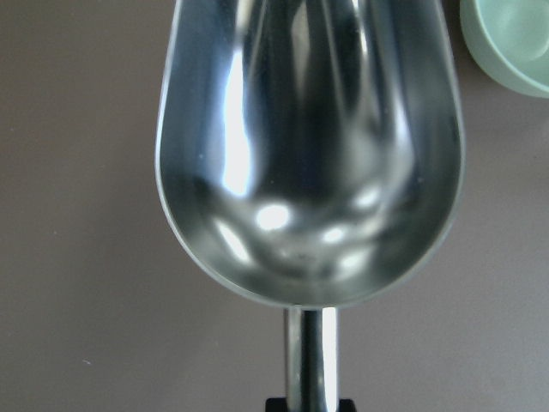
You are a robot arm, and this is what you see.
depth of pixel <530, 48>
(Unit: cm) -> 30.0 cm
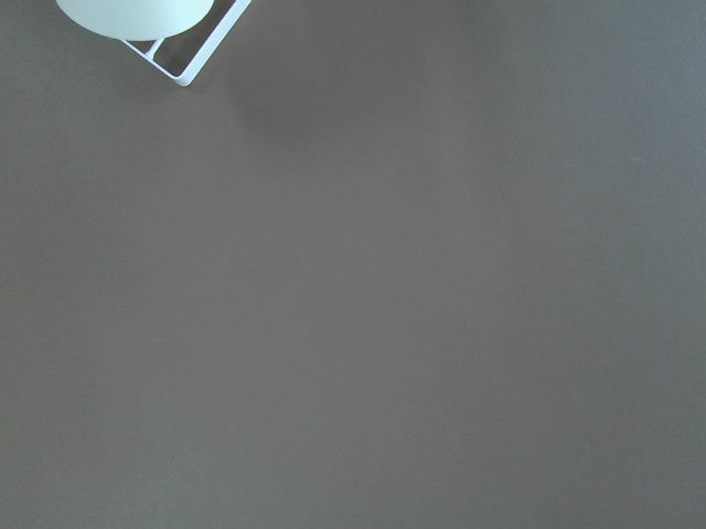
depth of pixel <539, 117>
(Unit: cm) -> 31.8 cm
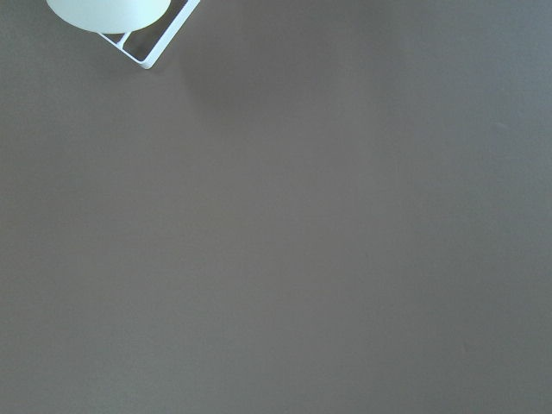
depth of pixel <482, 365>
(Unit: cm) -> 32.4 cm
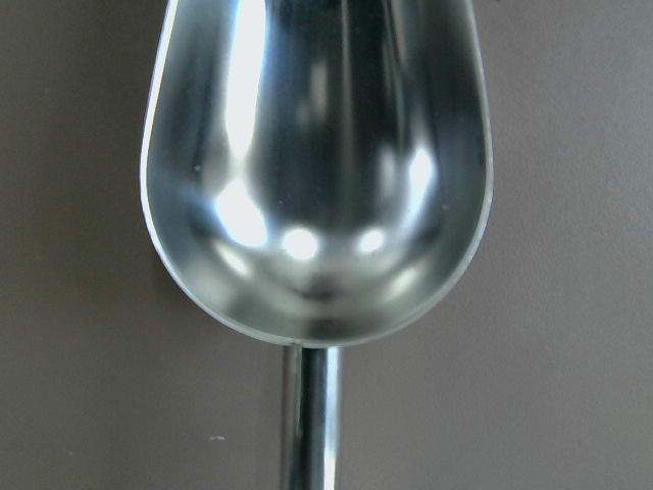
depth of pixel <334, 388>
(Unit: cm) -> 17.7 cm
